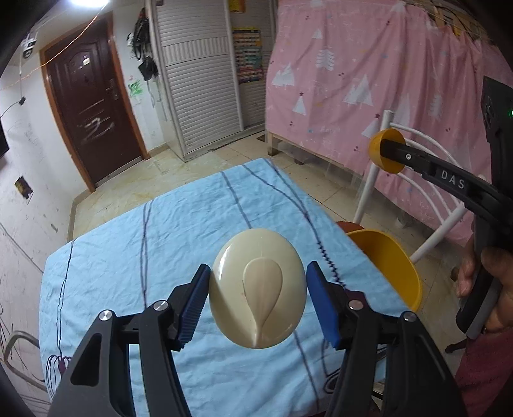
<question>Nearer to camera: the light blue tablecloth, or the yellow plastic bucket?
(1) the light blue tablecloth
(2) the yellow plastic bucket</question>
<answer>(1)</answer>
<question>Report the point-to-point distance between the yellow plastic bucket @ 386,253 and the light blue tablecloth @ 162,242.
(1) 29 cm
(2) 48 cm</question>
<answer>(2)</answer>
